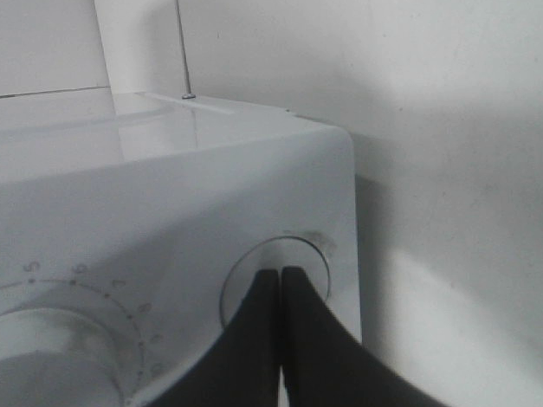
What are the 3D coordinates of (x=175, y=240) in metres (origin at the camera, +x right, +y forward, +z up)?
(-0.024, 0.107, -0.009)

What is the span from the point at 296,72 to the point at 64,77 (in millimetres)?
742

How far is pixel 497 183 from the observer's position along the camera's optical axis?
10.5 cm

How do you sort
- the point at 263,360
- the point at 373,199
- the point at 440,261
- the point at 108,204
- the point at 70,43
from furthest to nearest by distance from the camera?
the point at 70,43 > the point at 373,199 > the point at 440,261 > the point at 108,204 > the point at 263,360

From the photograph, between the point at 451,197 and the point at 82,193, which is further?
the point at 451,197

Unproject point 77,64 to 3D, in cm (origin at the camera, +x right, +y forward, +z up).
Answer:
(-35.6, 79.1, 25.5)

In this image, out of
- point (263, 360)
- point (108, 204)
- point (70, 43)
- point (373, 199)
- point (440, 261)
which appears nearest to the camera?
point (263, 360)

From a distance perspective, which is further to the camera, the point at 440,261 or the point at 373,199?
the point at 373,199

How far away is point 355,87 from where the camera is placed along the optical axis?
14.8 cm

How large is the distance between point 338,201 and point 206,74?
8.02 inches

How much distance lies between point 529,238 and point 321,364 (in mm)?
59

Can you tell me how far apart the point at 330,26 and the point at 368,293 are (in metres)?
0.099

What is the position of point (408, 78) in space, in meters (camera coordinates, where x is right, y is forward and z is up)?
(0.040, 0.125, 0.036)

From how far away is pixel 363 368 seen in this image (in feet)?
0.244

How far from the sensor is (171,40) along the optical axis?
14.38 inches

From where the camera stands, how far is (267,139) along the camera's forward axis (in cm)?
11.4

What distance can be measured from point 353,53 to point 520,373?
0.105 metres

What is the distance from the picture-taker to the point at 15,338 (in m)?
0.087

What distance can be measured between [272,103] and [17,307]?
14.6 cm

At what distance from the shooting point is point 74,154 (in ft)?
0.369

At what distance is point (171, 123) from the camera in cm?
16.0

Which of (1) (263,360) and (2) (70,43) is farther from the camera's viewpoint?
(2) (70,43)

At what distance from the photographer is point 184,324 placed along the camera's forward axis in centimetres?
11.4
